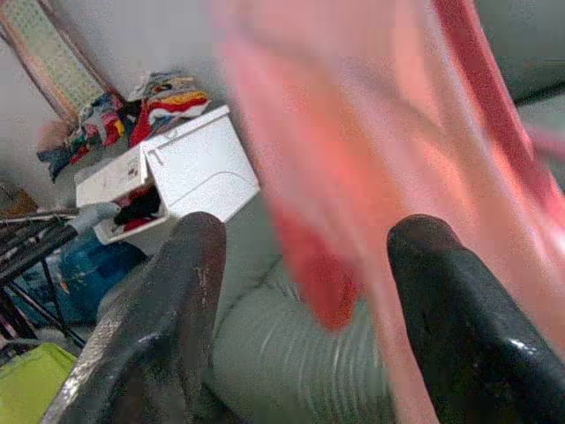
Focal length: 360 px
Prompt: is the point at (493, 301) closer than 8.8 cm to the camera
(Y/N)
Response: Y

Prompt: how far the point at (493, 301) from the point at (442, 400)
Round it. Reply in plain English.
Response: I get 2 cm.

Prompt: distance from camera to the point at (442, 400)? Round it. Reply in plain English.
Response: 7 cm.

Prompt: Compute the depth of the point at (102, 243) in camera coordinates. Round it. Reply in plain English.
Response: That's 97 cm.

